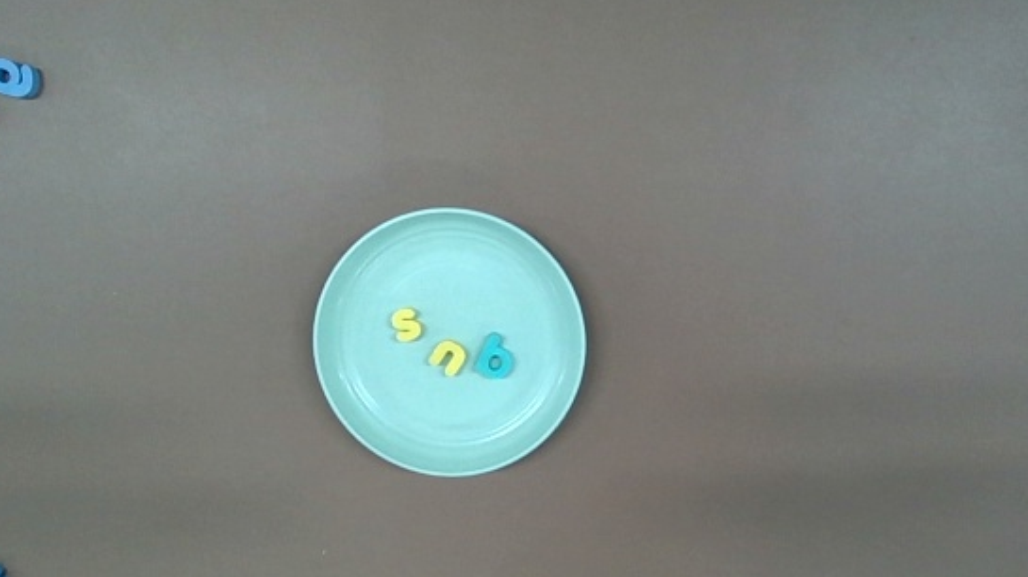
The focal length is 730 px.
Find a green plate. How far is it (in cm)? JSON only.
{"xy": [361, 408], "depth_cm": 55.8}
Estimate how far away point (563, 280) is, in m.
0.525
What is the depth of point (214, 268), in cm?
55.1
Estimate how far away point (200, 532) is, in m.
0.594
